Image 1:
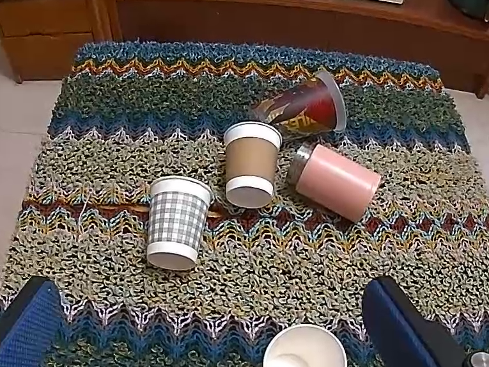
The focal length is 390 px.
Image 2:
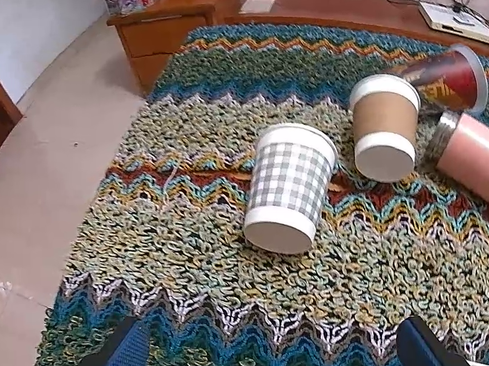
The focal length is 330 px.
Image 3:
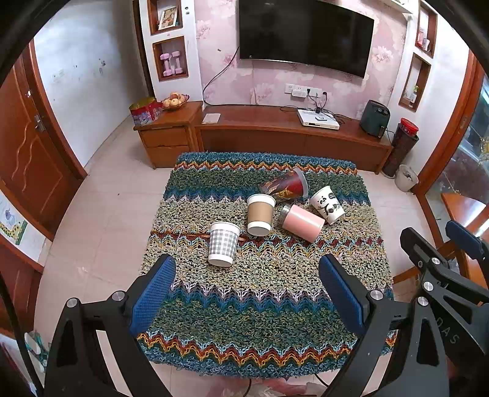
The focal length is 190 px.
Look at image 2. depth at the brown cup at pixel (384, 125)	24.9 centimeters
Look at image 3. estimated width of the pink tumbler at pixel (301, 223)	6.3 centimeters
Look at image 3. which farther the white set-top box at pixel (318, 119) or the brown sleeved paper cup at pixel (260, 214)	the white set-top box
